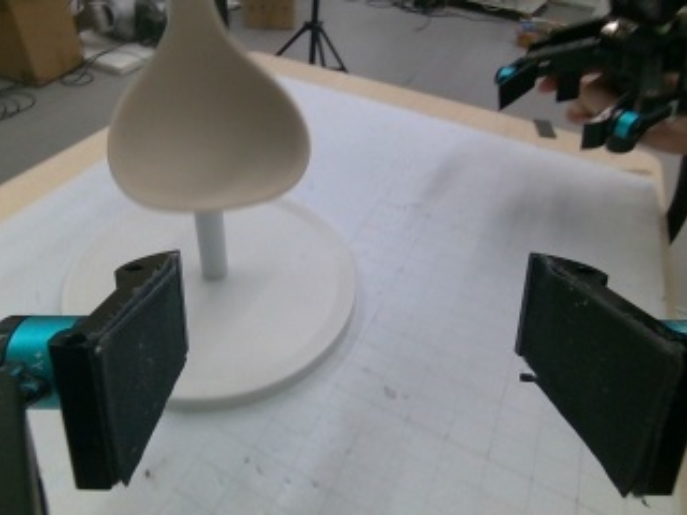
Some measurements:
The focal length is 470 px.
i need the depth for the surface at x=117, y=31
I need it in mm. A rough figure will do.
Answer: 2115 millimeters
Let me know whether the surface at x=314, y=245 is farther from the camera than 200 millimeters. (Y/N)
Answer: Y
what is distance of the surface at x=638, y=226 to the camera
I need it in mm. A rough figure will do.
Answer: 458 millimeters
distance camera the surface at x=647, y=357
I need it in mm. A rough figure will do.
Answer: 72 millimeters
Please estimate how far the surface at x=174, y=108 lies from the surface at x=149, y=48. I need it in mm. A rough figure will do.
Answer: 2289 millimeters
